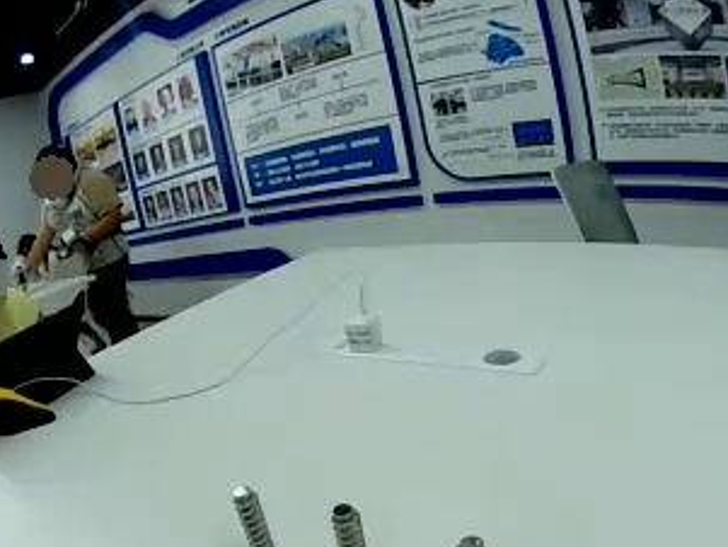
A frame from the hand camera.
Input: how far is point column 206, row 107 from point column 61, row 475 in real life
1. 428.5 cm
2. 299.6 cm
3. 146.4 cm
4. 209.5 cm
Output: 2
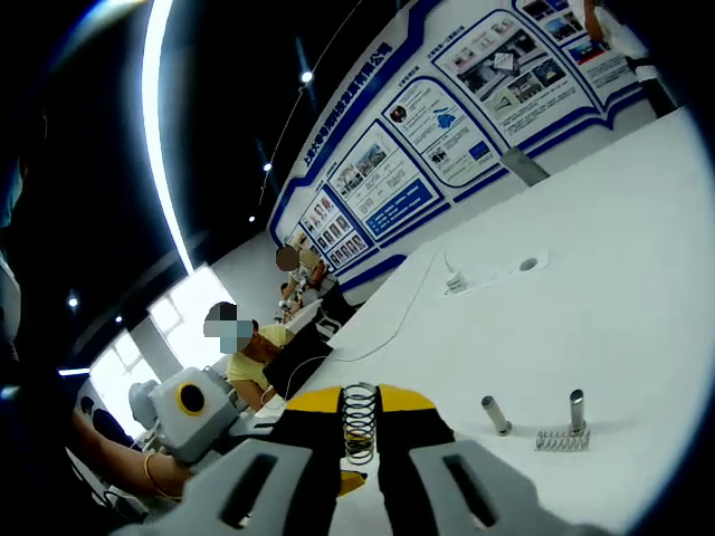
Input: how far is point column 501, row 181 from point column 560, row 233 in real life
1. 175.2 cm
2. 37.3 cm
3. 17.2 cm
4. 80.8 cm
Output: 1
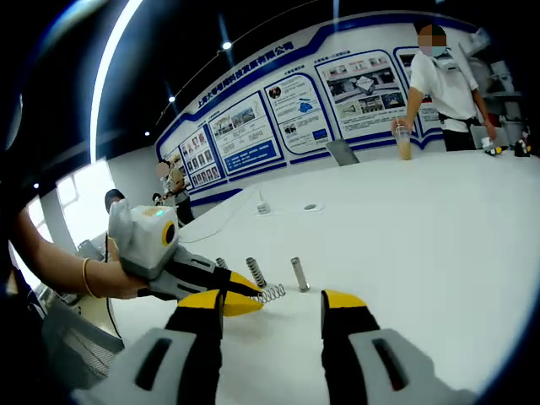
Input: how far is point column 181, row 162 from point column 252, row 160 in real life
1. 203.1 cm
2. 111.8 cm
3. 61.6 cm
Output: 1
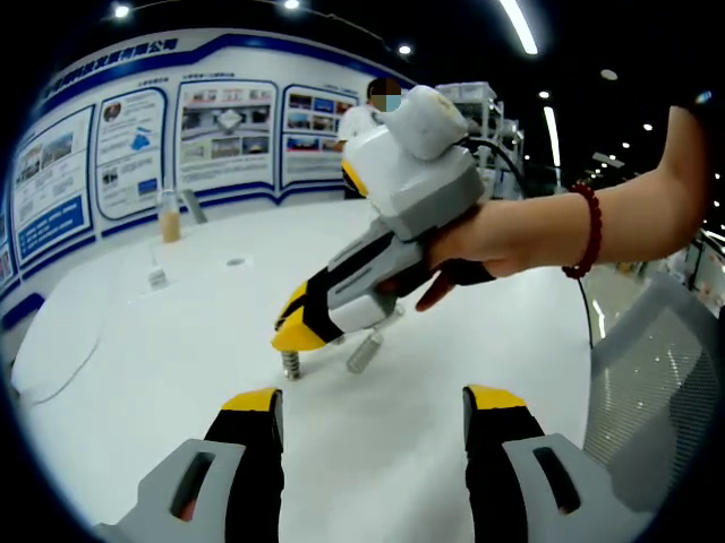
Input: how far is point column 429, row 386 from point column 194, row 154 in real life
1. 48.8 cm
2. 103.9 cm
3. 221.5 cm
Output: 3
